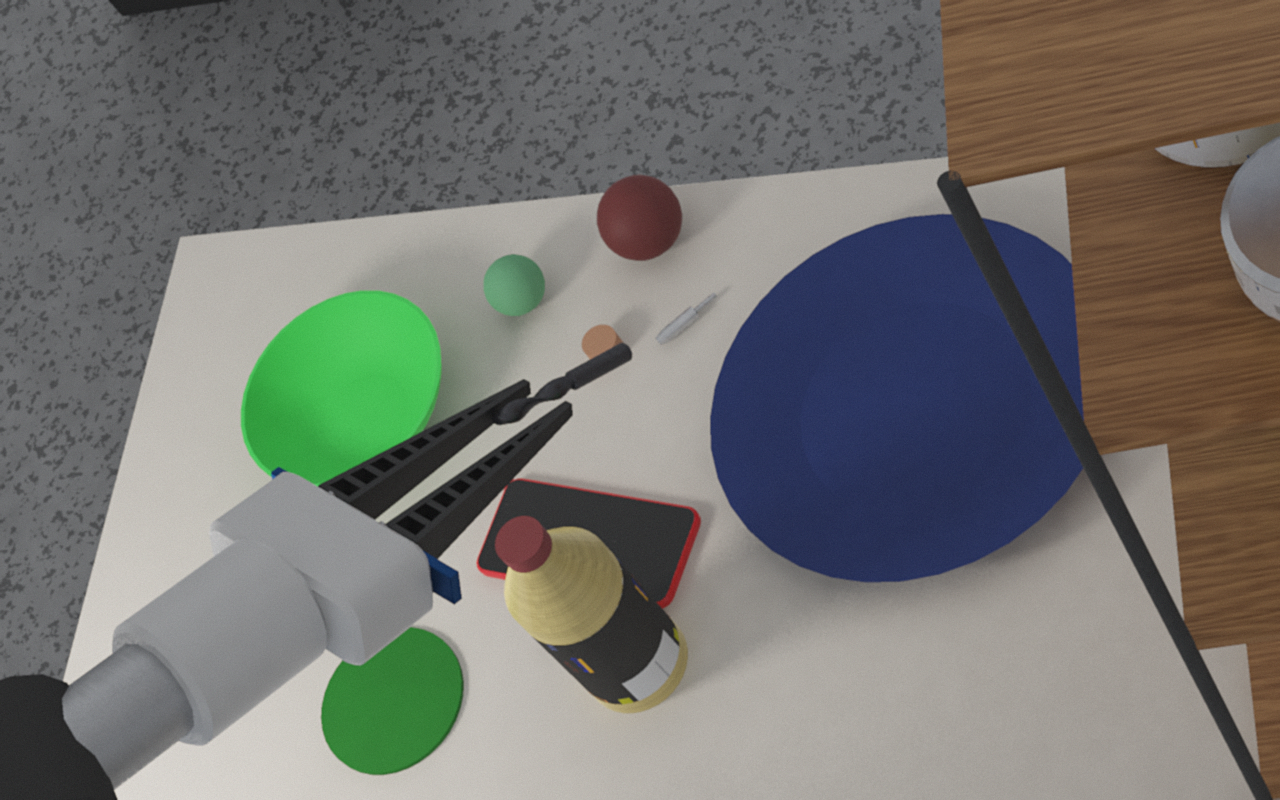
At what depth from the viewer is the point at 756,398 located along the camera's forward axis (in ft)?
5.301

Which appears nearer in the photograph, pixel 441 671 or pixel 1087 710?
pixel 1087 710

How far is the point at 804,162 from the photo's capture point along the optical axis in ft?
8.867

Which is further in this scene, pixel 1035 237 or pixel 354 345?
pixel 354 345

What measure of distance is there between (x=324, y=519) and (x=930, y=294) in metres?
0.590

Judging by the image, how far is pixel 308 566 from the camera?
43.90 inches

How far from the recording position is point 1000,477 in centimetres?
152.8

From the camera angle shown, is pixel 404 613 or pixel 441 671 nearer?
pixel 404 613

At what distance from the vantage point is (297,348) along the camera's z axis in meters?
1.768

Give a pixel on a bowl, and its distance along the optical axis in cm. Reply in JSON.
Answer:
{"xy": [341, 385], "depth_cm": 176.8}

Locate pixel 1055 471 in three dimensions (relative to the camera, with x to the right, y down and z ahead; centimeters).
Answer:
(24.9, 4.3, 150.2)

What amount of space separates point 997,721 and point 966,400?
21.6 cm

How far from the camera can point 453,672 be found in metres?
1.614

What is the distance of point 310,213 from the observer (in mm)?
2948

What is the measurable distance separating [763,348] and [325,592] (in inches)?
22.89

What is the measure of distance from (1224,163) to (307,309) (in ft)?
2.763

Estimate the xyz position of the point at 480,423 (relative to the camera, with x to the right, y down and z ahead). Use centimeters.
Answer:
(-7.8, 1.1, 121.9)

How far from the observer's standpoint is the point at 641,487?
1633 mm
